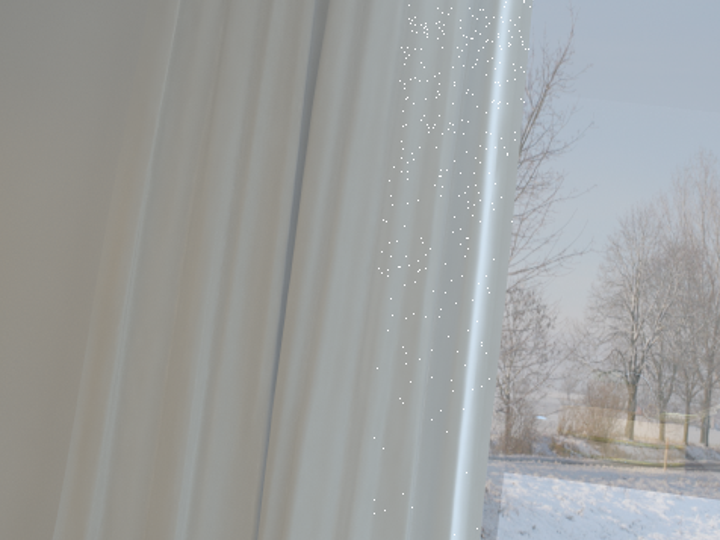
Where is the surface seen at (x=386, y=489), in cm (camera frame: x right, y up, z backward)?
(5, -39, -241)

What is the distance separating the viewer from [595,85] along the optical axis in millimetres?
2581

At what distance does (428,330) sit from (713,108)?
72 centimetres

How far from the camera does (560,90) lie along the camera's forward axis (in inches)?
102

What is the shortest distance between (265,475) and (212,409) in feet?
0.51

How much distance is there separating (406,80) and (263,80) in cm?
27

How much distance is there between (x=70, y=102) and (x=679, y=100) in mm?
1181

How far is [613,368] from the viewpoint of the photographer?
8.41ft

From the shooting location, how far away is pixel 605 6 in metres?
2.58

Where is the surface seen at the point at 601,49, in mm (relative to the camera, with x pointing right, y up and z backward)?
(473, 432, -2580)

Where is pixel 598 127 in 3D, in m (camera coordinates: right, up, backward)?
(0.46, 0.28, -2.58)

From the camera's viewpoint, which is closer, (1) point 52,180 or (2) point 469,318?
(2) point 469,318

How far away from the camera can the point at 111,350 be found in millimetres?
2492

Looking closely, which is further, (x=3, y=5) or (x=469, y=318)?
(x=3, y=5)

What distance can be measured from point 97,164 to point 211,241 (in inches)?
11.9

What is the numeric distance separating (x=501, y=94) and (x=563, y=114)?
18 centimetres

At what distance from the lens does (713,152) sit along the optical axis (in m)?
2.55

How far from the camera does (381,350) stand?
7.91 ft

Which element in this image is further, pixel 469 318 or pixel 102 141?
pixel 102 141

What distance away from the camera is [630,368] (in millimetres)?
2561

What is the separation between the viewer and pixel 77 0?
8.54 feet
